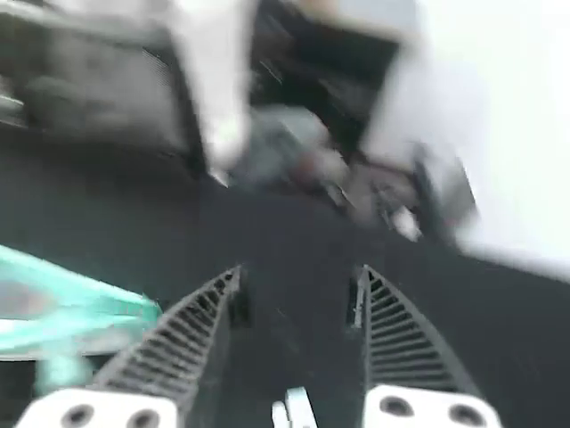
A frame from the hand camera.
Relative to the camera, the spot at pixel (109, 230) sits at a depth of 18.4in.
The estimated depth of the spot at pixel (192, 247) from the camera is 18.2in.
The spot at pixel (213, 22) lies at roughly 28.3in from the camera.
